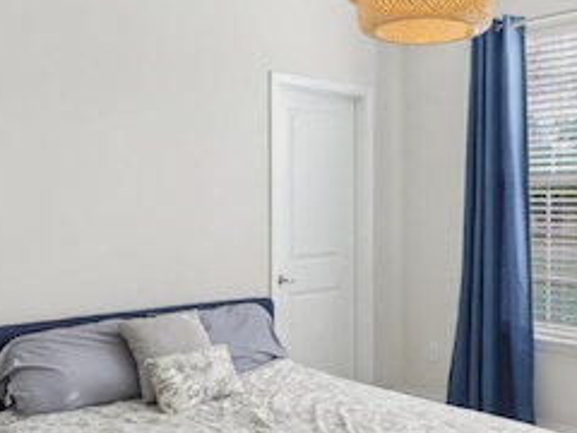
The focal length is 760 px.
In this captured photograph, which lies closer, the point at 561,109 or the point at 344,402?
the point at 344,402

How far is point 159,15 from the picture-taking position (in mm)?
3576

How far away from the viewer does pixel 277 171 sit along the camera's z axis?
4.06 metres

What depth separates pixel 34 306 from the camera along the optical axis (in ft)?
10.5

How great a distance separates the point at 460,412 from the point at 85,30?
2220 mm

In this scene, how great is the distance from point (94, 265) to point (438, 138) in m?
2.12

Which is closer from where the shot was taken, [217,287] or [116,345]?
[116,345]

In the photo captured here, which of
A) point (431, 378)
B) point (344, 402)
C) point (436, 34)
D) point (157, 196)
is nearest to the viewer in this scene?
point (436, 34)

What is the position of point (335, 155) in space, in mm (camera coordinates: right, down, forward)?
(282, -366, 4444)

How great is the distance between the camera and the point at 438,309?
14.7 ft

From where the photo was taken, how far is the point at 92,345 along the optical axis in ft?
10.1

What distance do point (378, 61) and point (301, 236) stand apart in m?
1.20

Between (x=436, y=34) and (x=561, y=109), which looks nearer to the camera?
(x=436, y=34)

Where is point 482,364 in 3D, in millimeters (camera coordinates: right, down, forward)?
(1037, 782, 4033)

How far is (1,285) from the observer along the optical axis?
123 inches

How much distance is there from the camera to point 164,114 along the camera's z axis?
3.61m

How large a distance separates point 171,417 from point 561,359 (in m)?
2.14

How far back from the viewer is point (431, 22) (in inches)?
81.2

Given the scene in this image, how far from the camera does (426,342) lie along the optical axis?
179 inches

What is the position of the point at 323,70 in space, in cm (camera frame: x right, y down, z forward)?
(20, -83, 427)

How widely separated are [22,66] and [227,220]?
1.23 metres

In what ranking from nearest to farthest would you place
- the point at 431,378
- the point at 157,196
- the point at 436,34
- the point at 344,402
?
the point at 436,34 → the point at 344,402 → the point at 157,196 → the point at 431,378

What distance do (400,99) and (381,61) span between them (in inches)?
10.4
